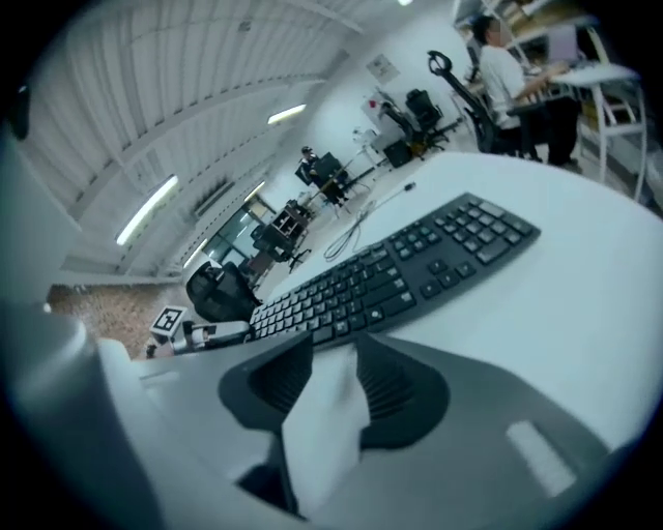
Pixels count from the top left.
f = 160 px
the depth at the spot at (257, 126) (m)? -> 2.721 meters
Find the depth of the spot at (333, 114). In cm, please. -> 314.4 centimeters
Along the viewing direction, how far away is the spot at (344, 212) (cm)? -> 323.2 centimeters
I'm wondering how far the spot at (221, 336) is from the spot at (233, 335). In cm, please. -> 2.0 centimeters
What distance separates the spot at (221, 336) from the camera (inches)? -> 8.1 inches
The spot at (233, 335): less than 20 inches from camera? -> Yes
